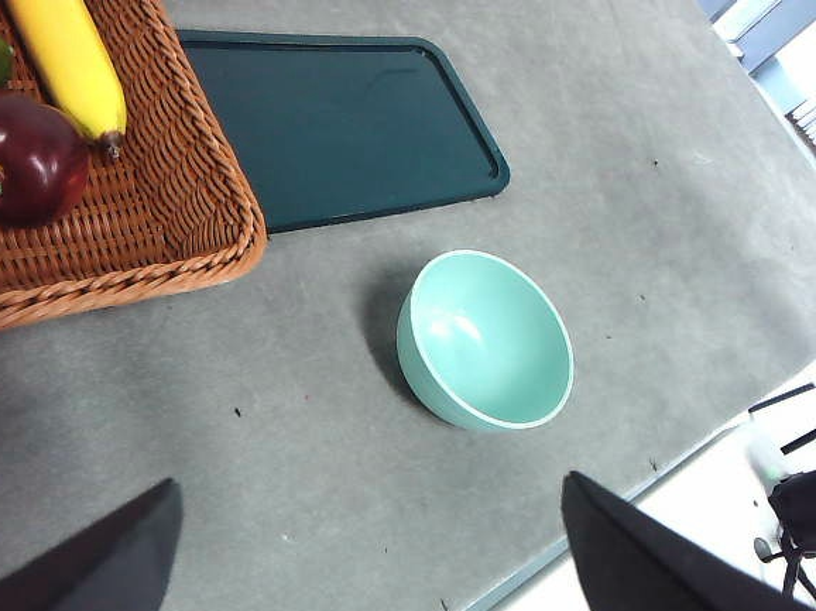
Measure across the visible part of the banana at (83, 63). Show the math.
Real size ≈ 3.8 cm
Edges: (44, 82), (108, 52)
Apparent size = sqrt((108 - 44)^2 + (82 - 52)^2) = 71 px
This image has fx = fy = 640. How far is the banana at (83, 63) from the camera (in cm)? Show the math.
Distance from the camera = focal length * real size / apparent size = 640 * 3.8 / 71 = 34.3 cm
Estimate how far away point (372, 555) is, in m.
0.353
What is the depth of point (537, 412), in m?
0.391
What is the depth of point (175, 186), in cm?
36.1
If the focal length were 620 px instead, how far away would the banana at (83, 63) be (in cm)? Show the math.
Distance from the camera = focal length * real size / apparent size = 620 * 3.8 / 71 = 33.2 cm
